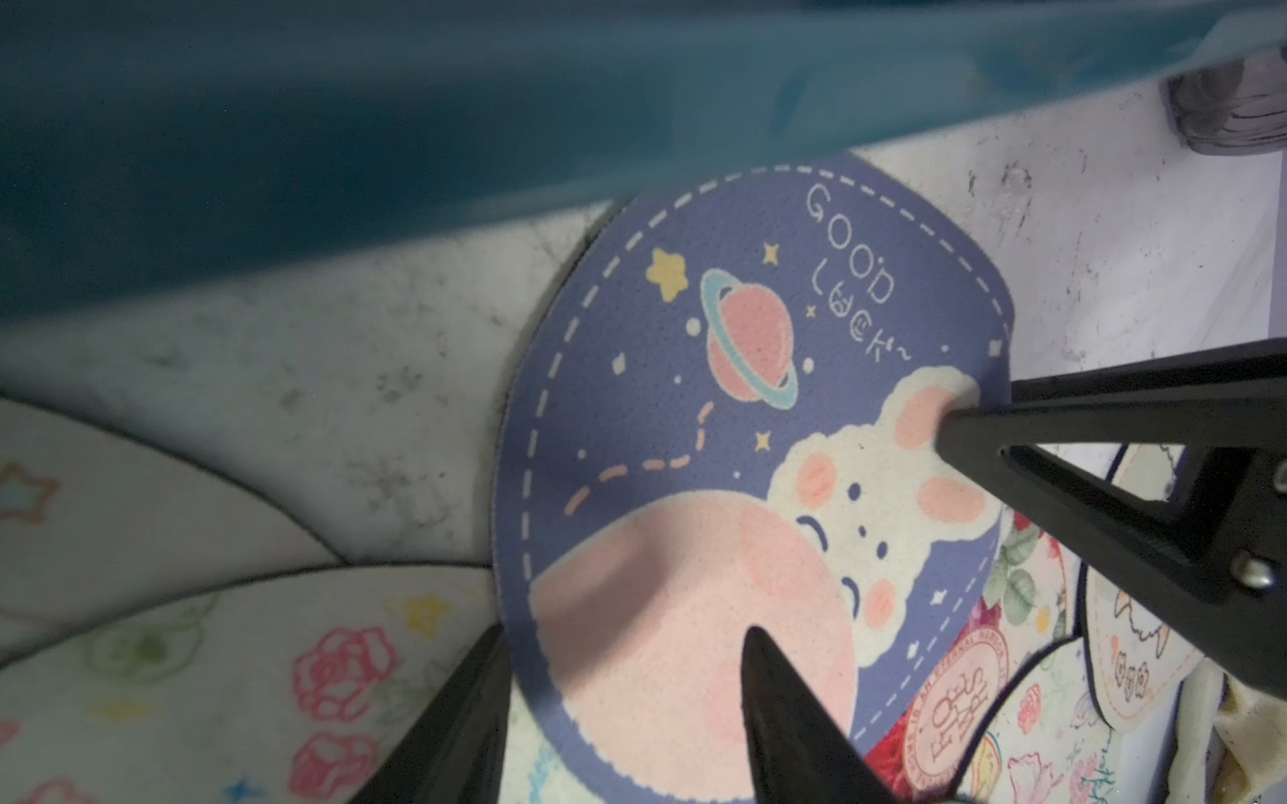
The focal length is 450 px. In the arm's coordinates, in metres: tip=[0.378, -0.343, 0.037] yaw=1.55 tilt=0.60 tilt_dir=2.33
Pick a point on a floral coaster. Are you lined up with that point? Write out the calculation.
Floral coaster: at (209, 662)
Going straight down, the gripper lands at: (619, 628)
Gap right in the image: about -0.074 m
Gap up in the image: about 0.009 m, ignoring height (the point only appears below the landing spot because of the viewpoint)
Image right, in the arm's axes = (cos(yaw), sin(yaw)) = (cos(1.55), sin(1.55)) = (0.021, 1.000)
Image up, in the arm's axes = (-sin(yaw), cos(yaw)) = (-1.000, 0.021)
Move = gap right * image right + gap up * image up = -0.074 * (0.021, 1.000) + 0.009 * (-1.000, 0.021) = (-0.011, -0.074) m
Goal = tip + move = (0.378, -0.343) + (-0.011, -0.074) = (0.367, -0.417) m
Length of the move = sqrt((-0.011)^2 + (-0.074)^2) = 0.075 m
Lined up (within 0.02 m)? 0.075 >= 0.02, so no
